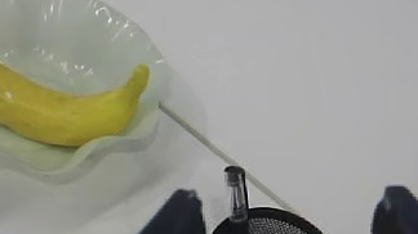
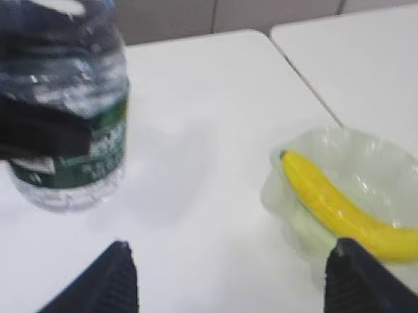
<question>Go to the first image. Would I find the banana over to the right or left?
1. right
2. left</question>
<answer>2</answer>
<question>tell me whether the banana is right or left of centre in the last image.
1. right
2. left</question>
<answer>1</answer>
